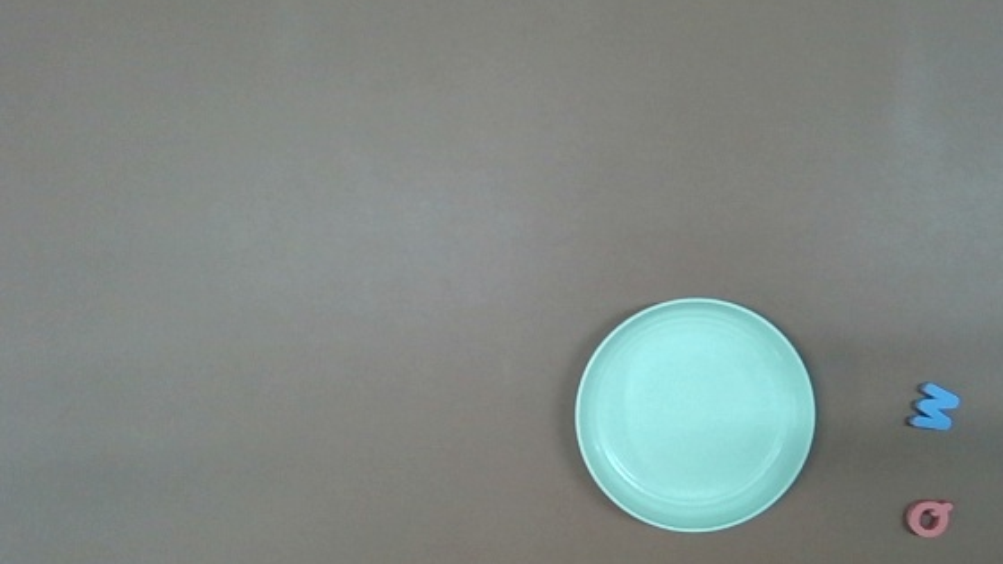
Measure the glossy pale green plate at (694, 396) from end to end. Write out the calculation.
True span ≈ 19.7 cm
Edges: (577, 415), (814, 415)
Apparent span = 814 - 577 = 237 px
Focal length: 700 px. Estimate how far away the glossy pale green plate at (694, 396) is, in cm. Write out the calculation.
Distance from the camera = focal length * true span / apparent span = 700 * 19.7 / 237 = 58.2 cm
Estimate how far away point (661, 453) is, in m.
0.61
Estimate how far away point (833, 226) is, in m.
0.58
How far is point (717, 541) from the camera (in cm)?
61.8
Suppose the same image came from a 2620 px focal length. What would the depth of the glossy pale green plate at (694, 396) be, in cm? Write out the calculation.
Distance from the camera = focal length * true span / apparent span = 2620 * 19.7 / 237 = 217.8 cm
